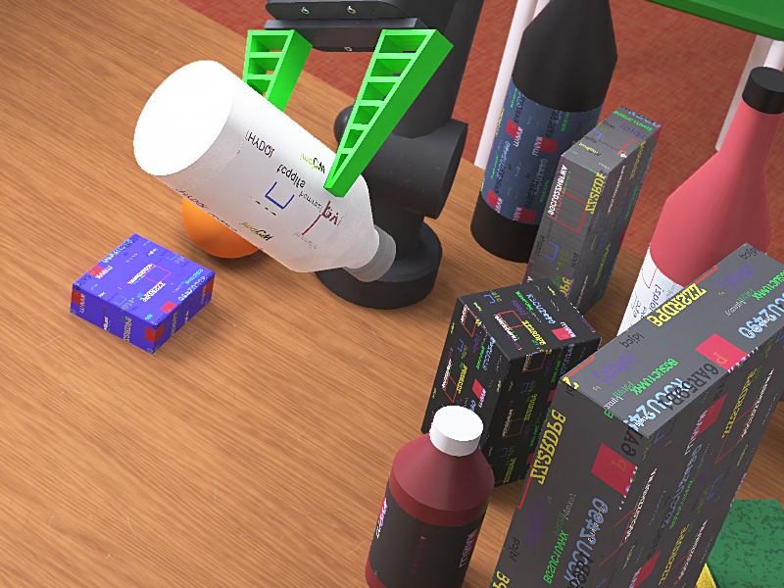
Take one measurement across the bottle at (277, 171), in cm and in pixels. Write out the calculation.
Physical size ≈ 6.1 cm
Endpoints: (235, 231), (305, 132)
Size in pixels = √((305 − 235)² + (231 − 132)²) = 121 px
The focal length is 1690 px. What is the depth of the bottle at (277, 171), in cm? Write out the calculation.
Distance = focal length × physical size ÷ size in pixels = 1690 × 6.1 ÷ 121 = 85.2 cm
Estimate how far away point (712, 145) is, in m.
3.058
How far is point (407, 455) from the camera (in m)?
1.038
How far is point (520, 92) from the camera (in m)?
1.314
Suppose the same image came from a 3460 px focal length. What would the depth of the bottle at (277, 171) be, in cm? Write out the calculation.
Distance = focal length × physical size ÷ size in pixels = 3460 × 6.1 ÷ 121 = 174.4 cm
